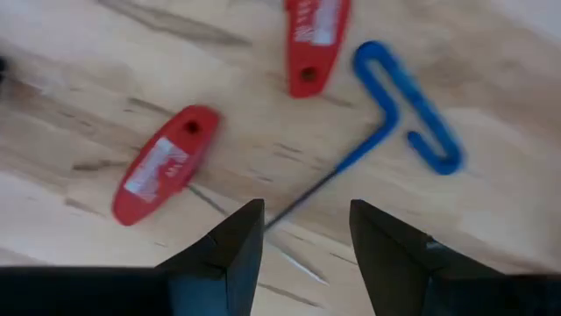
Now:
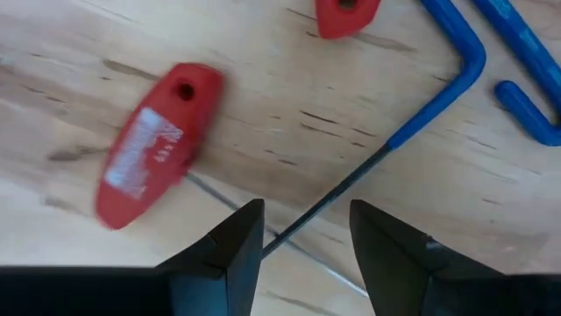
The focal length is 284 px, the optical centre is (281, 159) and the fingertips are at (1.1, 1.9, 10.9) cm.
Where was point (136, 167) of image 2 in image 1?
[150, 179]
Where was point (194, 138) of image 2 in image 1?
[196, 160]
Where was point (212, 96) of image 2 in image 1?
[212, 131]
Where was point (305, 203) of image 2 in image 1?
[276, 210]
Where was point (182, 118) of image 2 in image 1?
[189, 145]
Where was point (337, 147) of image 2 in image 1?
[301, 169]
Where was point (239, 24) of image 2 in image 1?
[233, 81]
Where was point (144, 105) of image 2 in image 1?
[161, 135]
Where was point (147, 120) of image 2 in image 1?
[163, 146]
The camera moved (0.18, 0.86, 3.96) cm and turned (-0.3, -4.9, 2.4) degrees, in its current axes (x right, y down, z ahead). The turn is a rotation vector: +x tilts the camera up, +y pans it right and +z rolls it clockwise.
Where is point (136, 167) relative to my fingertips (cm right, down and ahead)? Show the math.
Same point in image 1: (150, 179)
Lens distortion: small
With the camera's turn undone = (150, 179) rotated by (0.3, 4.9, -2.4) degrees = (179, 182)
Disparity in x = 179 - 136 = 43 px
Pixels from centre = 179 - 281 = -102 px
Depth = (focal length * move right - pixels from centre * move ahead) / disparity = (284 * 0.18 - (-102) * 3.96) / 43 = (51.12 - (-403.92)) / 43 = 455.04 / 43 = 10.6 cm
Right of the camera = (x - centre x) * depth / focal length = (136 - 281) * 10.6 / 284 = -5.4 cm
Down from the camera = (y - centre y) * depth / focal length = (167 - 159) * 10.6 / 284 = 0.3 cm
From the fingertips = (right, down, depth) - fingertips = (-5.4, 0.3, 10.6) - (1.1, 1.9, 10.9) = (-6.5, -1.6, -0.3) cm
Would closing now pinch that exact spot? no
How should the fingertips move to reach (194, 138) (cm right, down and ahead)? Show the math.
Same point in image 1: (196, 160)
Lens distortion: small
With the camera's turn undone = (196, 160) rotated by (0.3, 4.9, -2.4) degrees = (222, 161)
Disparity in x = 222 - 194 = 28 px
Pixels from centre = 222 - 281 = -59 px
Depth = (focal length * move right - pixels from centre * move ahead) / disparity = (284 * 0.18 - (-59) * 3.96) / 28 = (51.12 - (-233.64)) / 28 = 284.76 / 28 = 10.2 cm
Right of the camera = (x - centre x) * depth / focal length = (194 - 281) * 10.2 / 284 = -3.1 cm
Down from the camera = (y - centre y) * depth / focal length = (138 - 159) * 10.2 / 284 = -0.8 cm
From the fingertips = (right, down, depth) - fingertips = (-3.1, -0.8, 10.2) - (1.1, 1.9, 10.9) = (-4.2, -2.7, -0.7) cm
Would closing now pinch that exact spot? no
